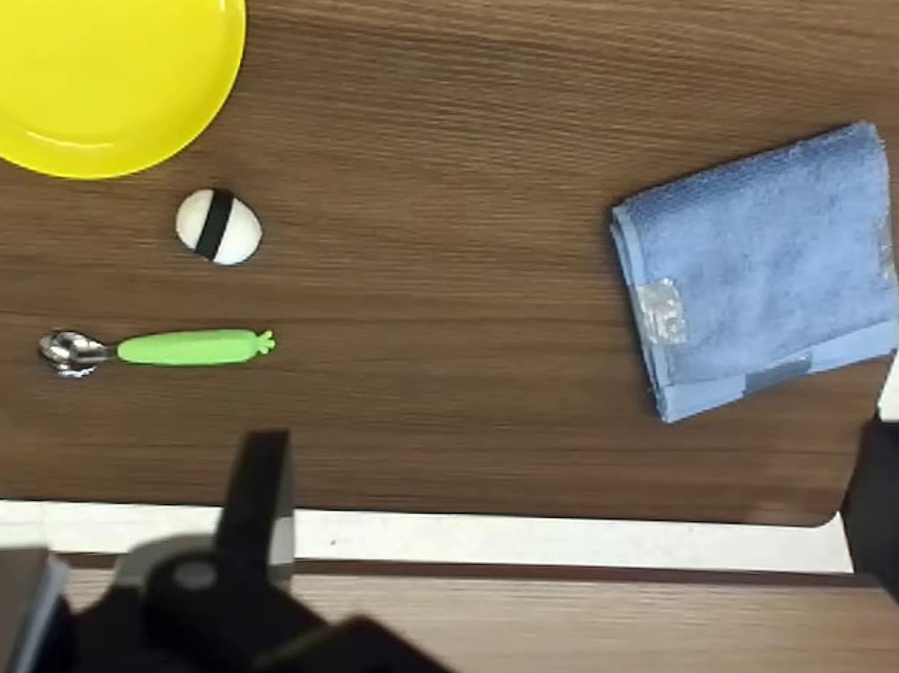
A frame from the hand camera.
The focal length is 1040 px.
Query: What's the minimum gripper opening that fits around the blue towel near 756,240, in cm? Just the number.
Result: 16.8
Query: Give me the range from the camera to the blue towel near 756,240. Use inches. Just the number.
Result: 25.5
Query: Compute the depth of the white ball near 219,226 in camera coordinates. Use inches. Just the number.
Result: 23.1
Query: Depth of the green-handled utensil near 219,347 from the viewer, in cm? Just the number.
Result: 66.0
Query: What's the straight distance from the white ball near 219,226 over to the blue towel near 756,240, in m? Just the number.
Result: 0.328
